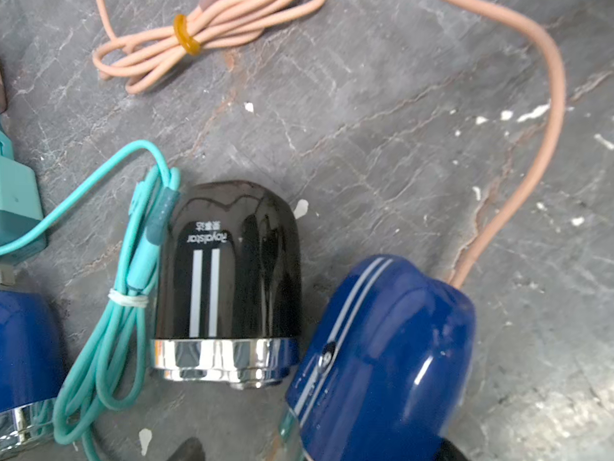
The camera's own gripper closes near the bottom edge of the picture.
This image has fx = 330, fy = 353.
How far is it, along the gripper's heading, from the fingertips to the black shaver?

about 35 millimetres

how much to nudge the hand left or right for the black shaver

left: 30 millimetres

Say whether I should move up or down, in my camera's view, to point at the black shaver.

up

